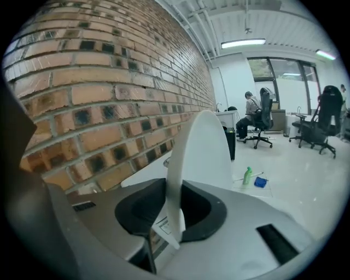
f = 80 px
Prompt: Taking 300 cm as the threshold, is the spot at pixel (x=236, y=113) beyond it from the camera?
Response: no

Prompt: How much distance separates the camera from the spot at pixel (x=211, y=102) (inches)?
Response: about 64.4 in

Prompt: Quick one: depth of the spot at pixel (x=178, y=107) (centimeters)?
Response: about 50.0 cm

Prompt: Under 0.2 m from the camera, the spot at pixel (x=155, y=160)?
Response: no

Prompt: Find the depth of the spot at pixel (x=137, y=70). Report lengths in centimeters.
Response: about 25.9 cm

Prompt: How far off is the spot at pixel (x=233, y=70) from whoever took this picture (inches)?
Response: about 73.3 in

